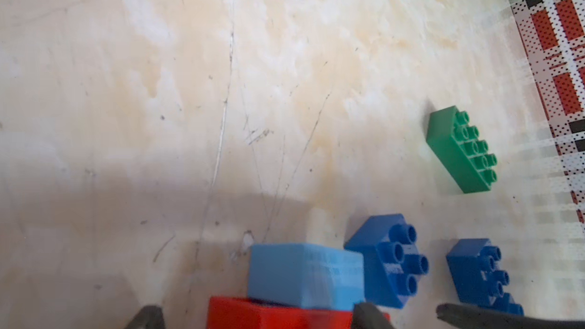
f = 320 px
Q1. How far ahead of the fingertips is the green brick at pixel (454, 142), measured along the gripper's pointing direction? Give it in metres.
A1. 0.146

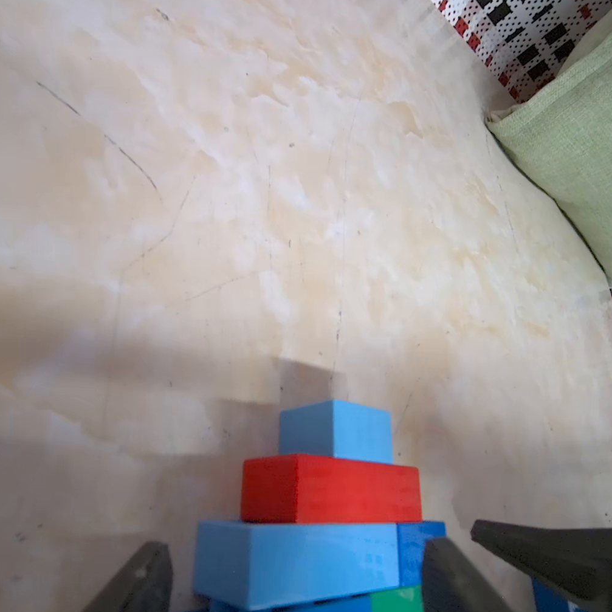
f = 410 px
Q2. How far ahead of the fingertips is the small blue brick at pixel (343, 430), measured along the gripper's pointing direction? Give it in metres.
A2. 0.053

